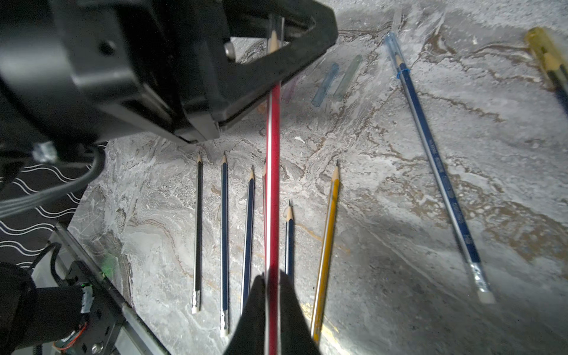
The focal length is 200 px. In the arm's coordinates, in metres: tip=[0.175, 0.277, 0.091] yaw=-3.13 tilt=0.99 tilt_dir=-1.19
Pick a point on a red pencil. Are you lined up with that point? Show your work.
Red pencil: at (273, 154)
Going straight down, the gripper lands at: (276, 287)
Error right in the image ≈ 0.013 m
Error up in the image ≈ 0.053 m
Image right, in the arm's axes = (cos(yaw), sin(yaw)) = (cos(-3.13), sin(-3.13)) = (-1.000, -0.012)
Image up, in the arm's axes = (-sin(yaw), cos(yaw)) = (0.012, -1.000)
Move = error right × image right + error up × image up = 0.013 × (-1.000, -0.012) + 0.053 × (0.012, -1.000) = (-0.012, -0.053) m
Goal = tip + move = (0.175, 0.277) + (-0.012, -0.053) = (0.163, 0.224) m
Distance to move = √((-0.012)² + (-0.053)²) = 0.054 m
Lined up (within 0.02 m)? 0.054 ≥ 0.02, so no
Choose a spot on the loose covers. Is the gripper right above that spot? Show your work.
Loose covers: at (324, 84)
Going straight down, the gripper lands at: (276, 287)
Error right in the image ≈ 0.021 m
Error up in the image ≈ 0.187 m
Image right, in the arm's axes = (cos(yaw), sin(yaw)) = (cos(-3.13), sin(-3.13)) = (-1.000, -0.012)
Image up, in the arm's axes = (-sin(yaw), cos(yaw)) = (0.012, -1.000)
Move = error right × image right + error up × image up = 0.021 × (-1.000, -0.012) + 0.187 × (0.012, -1.000) = (-0.019, -0.187) m
Goal = tip + move = (0.175, 0.277) + (-0.019, -0.187) = (0.156, 0.090) m
Distance to move = √((-0.019)² + (-0.187)²) = 0.188 m
Lined up (within 0.02 m)? 0.188 ≥ 0.02, so no
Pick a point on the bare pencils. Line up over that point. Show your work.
Bare pencils: at (224, 240)
Going straight down, the gripper lands at: (276, 287)
Error right in the image ≈ -0.109 m
Error up in the image ≈ 0.036 m
Image right, in the arm's axes = (cos(yaw), sin(yaw)) = (cos(-3.13), sin(-3.13)) = (-1.000, -0.012)
Image up, in the arm's axes = (-sin(yaw), cos(yaw)) = (0.012, -1.000)
Move = error right × image right + error up × image up = -0.109 × (-1.000, -0.012) + 0.036 × (0.012, -1.000) = (0.109, -0.035) m
Goal = tip + move = (0.175, 0.277) + (0.109, -0.035) = (0.284, 0.242) m
Distance to move = √(0.109² + (-0.035)²) = 0.114 m
Lined up before moving (within 0.02 m)? 0.114 ≥ 0.02, so no
